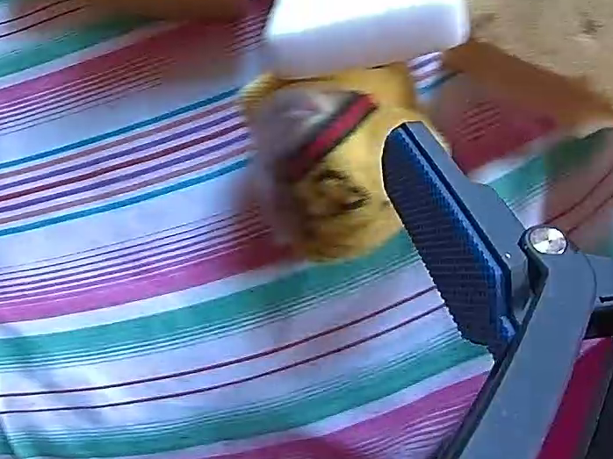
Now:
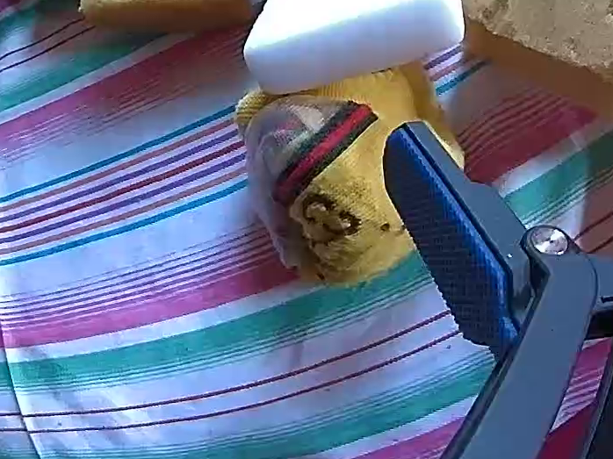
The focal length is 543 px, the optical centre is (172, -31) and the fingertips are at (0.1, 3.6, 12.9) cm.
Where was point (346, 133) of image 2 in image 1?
[355, 118]
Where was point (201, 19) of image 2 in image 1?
[197, 9]
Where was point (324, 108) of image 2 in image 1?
[333, 94]
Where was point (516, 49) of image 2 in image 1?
[499, 57]
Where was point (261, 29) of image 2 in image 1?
[279, 19]
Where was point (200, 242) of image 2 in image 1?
[188, 222]
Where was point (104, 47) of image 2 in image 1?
[90, 28]
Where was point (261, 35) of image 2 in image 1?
[281, 24]
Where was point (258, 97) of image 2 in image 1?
[269, 82]
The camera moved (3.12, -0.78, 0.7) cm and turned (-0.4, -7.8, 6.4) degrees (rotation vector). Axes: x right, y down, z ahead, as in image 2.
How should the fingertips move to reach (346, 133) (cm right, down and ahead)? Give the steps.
Same point in image 1: (355, 118)
Lens distortion: significant, but it mostly cancels in the depth
Without the rotation = (355, 118) rotated by (0.4, 7.8, -6.4) degrees = (458, 96)
Shift in x = 458 - 346 = 112 px
Pixels from centre = 458 - 172 = 286 px
Depth = (focal length * move right - pixels from centre * move ahead) / shift = (543 * 3.12 - 286 * 0.7) / 112 = (1694.16 - 200.2) / 112 = 1493.96 / 112 = 13.3 cm
Right of the camera ~ 4.6 cm
Down from the camera ~ 4.3 cm
From the fingertips = (right, down, depth) - fingertips = (4.6, 4.3, 13.3) - (0.1, 3.6, 12.9) = (4.5, 0.7, 0.4) cm
Would the fingertips close on that exact spot? maybe
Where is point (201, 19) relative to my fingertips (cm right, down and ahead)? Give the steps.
Same point in image 1: (197, 9)
Lens distortion: small
Without the rotation = (197, 9) rotated by (0.4, 7.8, -6.4) degrees = (276, -1)
Shift in x = 276 - 201 = 75 px
Pixels from centre = 276 - 172 = 104 px
Depth = (focal length * move right - pixels from centre * move ahead) / shift = (543 * 3.12 - 104 * 0.7) / 75 = (1694.16 - 72.8) / 75 = 1621.36 / 75 = 21.6 cm
Right of the camera = (x - centre x) * depth / focal length = (201 - 172) * 21.6 / 543 = 1.2 cm
Down from the camera = (y - centre y) * depth / focal length = (19 - (-31)) * 21.6 / 543 = 2.0 cm
From the fingertips = (right, down, depth) - fingertips = (1.2, 2.0, 21.6) - (0.1, 3.6, 12.9) = (1.1, -1.6, 8.7) cm
Would the fingertips close on that exact spot? no
